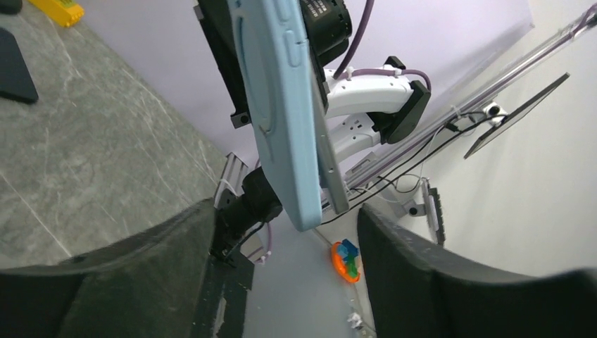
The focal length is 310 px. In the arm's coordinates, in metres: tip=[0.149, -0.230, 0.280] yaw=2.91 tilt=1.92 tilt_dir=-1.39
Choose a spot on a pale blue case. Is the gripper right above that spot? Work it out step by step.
Pale blue case: at (268, 26)
Going straight down, the gripper lands at: (285, 206)
Offset right in the image: about -0.061 m
Offset up in the image: about -0.027 m, after correcting for the viewing angle (in raw pixels, the point is above the landing spot)
Image right, in the arm's axes = (cos(yaw), sin(yaw)) = (cos(2.91), sin(2.91)) = (-0.973, 0.230)
Image up, in the arm's axes = (-sin(yaw), cos(yaw)) = (-0.230, -0.973)
Move = offset right * image right + offset up * image up = -0.061 * (-0.973, 0.230) + (-0.027) * (-0.230, -0.973) = (0.066, 0.012) m
New position = tip + move = (0.149, -0.230) + (0.066, 0.012) = (0.215, -0.218) m
Length of the move = sqrt(0.066^2 + 0.012^2) = 0.067 m
Lined up (within 0.02 m)? 0.067 >= 0.02, so no
